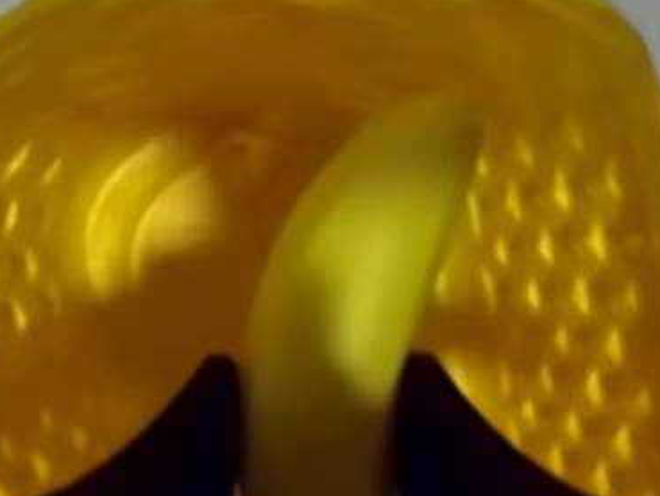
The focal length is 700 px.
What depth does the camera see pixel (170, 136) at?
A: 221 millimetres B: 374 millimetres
A

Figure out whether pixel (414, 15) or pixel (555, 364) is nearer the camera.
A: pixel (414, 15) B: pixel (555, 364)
A

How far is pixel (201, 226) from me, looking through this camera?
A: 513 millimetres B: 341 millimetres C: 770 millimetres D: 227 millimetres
D

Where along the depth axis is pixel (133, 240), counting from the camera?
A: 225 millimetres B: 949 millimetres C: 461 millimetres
A

